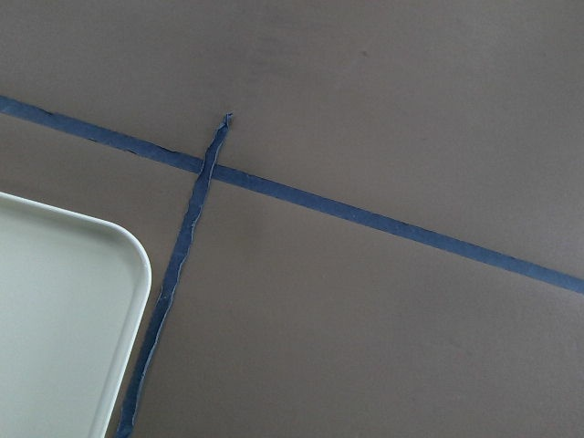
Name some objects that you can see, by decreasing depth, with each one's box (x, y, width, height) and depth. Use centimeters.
blue tape strip: [115, 114, 116, 324], 26.6 cm
blue tape strip: [0, 96, 584, 197], 25.7 cm
white plastic tray: [0, 193, 151, 245], 25.1 cm

